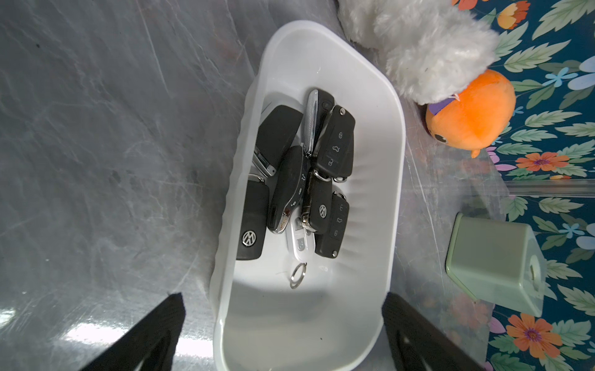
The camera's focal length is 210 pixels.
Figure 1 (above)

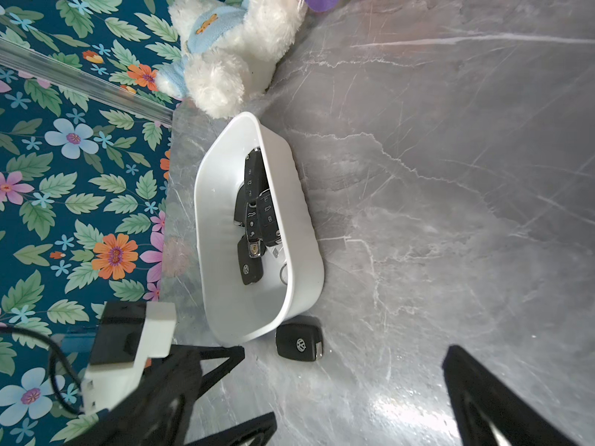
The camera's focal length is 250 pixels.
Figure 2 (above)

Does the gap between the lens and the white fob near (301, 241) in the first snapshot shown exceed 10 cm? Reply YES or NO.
YES

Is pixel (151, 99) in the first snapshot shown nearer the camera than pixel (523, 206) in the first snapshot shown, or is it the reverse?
pixel (151, 99) in the first snapshot shown

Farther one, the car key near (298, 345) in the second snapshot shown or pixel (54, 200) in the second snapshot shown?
pixel (54, 200) in the second snapshot shown

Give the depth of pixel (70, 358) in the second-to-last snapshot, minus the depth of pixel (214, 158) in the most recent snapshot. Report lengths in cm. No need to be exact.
-24

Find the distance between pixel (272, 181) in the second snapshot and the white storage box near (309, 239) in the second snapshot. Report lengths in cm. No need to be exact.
7

